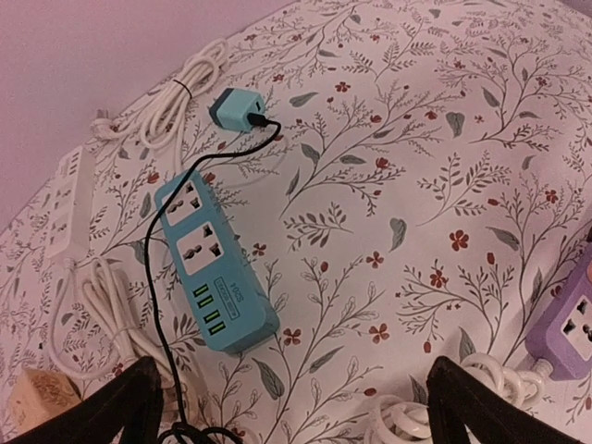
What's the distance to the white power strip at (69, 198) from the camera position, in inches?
12.2 inches
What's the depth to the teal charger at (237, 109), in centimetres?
30.3 centimetres
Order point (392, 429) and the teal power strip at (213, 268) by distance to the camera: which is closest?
point (392, 429)
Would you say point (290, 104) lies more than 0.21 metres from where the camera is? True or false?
true
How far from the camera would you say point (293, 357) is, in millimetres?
211 millimetres
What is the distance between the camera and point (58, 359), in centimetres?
25.1 centimetres
